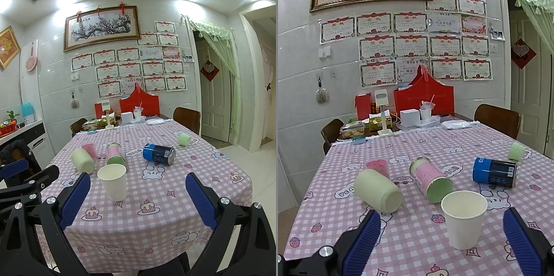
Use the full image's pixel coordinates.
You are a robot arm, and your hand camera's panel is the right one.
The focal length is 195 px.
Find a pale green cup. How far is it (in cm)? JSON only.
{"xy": [378, 190], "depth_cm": 38.5}
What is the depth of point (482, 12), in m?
1.314
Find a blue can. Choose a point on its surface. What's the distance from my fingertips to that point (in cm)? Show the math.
Where the fingertips would meet: at (440, 211), depth ≈ 13.1 cm
Blue can: at (495, 171), depth ≈ 46.7 cm
Ahead = object depth - fingertip depth = 46.7 - 13.1 = 33.6 cm
Right of the fingertips ≈ 13.4 cm
Down from the fingertips ≈ -0.7 cm
Distance = sqrt(ahead^2 + right^2 + down^2) = sqrt(33.6^2 + 13.4^2 + (-0.7)^2) = 36.2 cm
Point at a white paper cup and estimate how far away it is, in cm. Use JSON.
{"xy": [464, 219], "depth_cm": 27.0}
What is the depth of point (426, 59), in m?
1.360
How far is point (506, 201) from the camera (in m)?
0.435
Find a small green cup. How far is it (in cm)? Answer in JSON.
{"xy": [515, 151], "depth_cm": 60.1}
